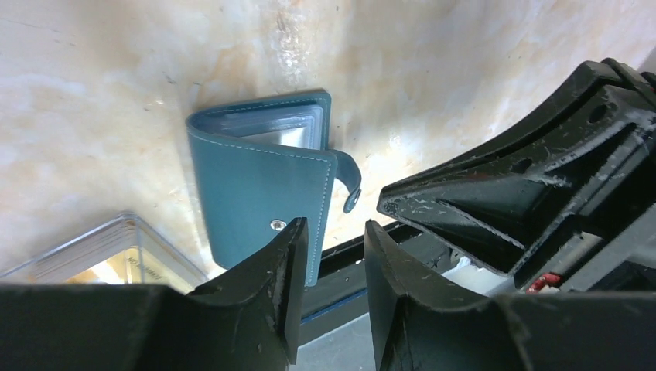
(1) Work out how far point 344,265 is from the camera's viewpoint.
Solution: ~33.1 cm
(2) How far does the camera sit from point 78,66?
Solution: ~13.4 cm
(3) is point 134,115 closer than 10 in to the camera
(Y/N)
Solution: Y
